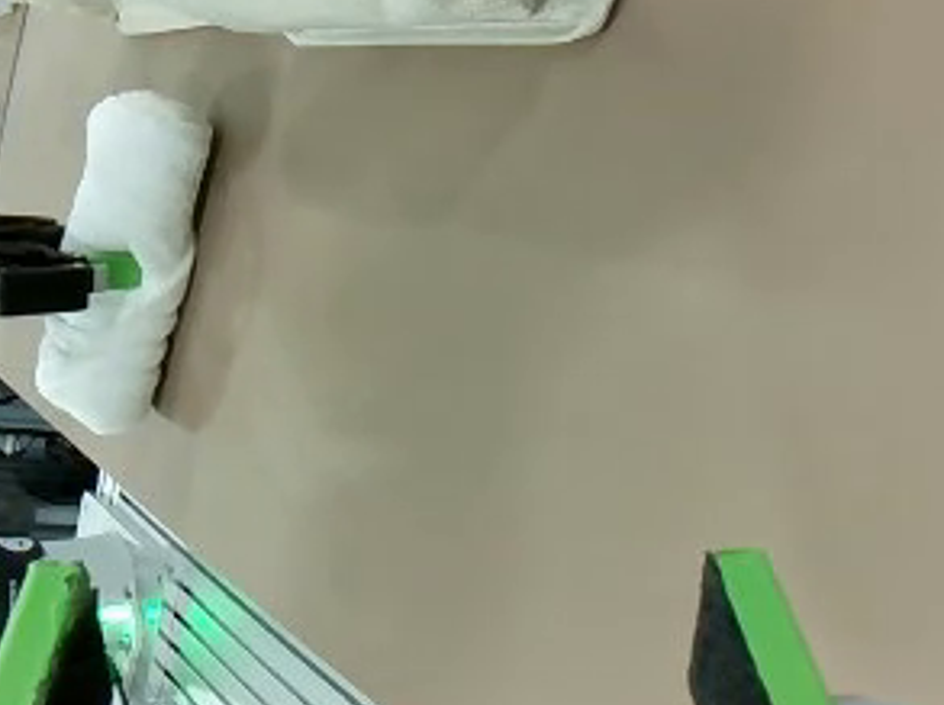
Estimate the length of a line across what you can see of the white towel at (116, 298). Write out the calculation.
True size ≈ 22.0 cm
Opposite edges: (90, 428), (159, 94)
Size in the image = √((159 - 90)² + (428 - 94)²) = 341 px
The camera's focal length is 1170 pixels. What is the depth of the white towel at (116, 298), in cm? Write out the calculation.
Distance from the camera = focal length · true size / size in the image = 1170 · 22.0 / 341 = 75.5 cm
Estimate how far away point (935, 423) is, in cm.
31.9
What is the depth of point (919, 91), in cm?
33.6
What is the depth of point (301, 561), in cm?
59.4
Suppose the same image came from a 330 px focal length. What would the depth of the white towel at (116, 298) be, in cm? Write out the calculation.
Distance from the camera = focal length · true size / size in the image = 330 · 22.0 / 341 = 21.3 cm
